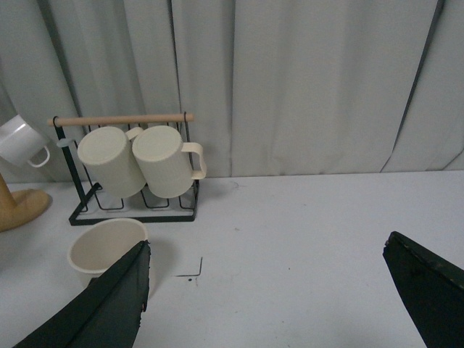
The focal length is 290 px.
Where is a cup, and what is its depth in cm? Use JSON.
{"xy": [160, 150], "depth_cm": 42.3}
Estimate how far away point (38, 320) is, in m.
0.361
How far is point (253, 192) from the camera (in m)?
0.596
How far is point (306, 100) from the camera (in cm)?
53.3
